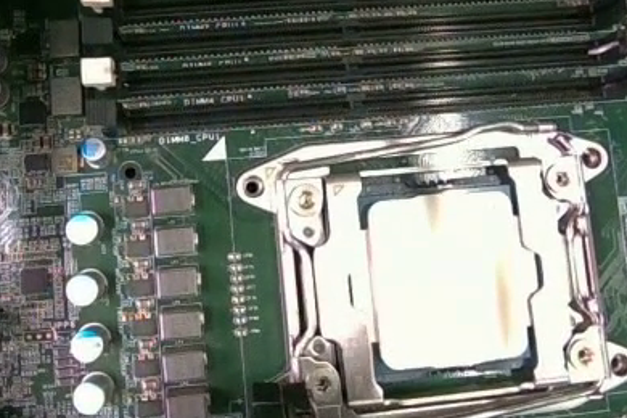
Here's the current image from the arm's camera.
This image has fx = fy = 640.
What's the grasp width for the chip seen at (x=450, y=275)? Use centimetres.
4.5 centimetres.

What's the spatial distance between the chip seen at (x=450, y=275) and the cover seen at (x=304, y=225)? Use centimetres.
3.9 centimetres.

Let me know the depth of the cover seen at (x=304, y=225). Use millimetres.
165 millimetres.

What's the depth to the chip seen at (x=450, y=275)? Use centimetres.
16.2 centimetres.

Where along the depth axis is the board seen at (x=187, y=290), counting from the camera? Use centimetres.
15.9 centimetres.

